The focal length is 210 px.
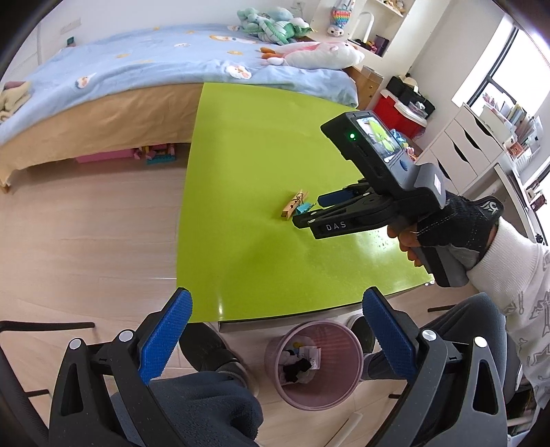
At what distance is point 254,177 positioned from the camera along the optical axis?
320mm

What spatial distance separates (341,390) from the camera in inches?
14.45

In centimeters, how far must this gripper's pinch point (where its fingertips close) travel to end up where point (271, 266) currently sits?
12.7

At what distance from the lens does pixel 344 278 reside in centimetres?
27.7

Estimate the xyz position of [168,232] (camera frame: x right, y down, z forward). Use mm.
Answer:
(-356, -3, 630)

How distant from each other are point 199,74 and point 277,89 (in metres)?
0.229

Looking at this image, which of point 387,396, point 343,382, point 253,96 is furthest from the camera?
point 387,396

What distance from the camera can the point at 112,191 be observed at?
0.632m

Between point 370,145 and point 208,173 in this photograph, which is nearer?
point 370,145

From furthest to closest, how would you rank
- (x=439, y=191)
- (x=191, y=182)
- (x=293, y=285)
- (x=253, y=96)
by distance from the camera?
(x=253, y=96)
(x=191, y=182)
(x=293, y=285)
(x=439, y=191)

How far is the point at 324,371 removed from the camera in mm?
484

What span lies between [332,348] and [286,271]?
0.368 metres

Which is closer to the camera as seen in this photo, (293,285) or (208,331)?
(293,285)

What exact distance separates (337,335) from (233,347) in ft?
0.931

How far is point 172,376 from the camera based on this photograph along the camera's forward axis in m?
0.439

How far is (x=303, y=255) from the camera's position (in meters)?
0.277

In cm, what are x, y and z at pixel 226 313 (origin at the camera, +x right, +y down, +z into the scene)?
(-5.6, 8.8, 21.6)

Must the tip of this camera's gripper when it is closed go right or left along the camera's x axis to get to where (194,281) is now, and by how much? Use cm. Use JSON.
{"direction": "left", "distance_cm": 9.7}

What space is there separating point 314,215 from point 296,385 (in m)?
0.498

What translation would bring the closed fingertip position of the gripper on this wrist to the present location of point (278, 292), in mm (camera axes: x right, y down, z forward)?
(2, 35, 113)

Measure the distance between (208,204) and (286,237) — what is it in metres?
0.117

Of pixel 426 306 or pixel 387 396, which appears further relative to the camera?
pixel 426 306

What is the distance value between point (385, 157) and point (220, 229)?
8.07 inches

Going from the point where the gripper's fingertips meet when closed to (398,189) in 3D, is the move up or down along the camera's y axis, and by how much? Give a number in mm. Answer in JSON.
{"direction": "up", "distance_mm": 69}

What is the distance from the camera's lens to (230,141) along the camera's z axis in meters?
0.348

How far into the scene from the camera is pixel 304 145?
398 millimetres

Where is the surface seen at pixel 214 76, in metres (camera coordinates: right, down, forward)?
(-0.175, -0.438, 0.452)
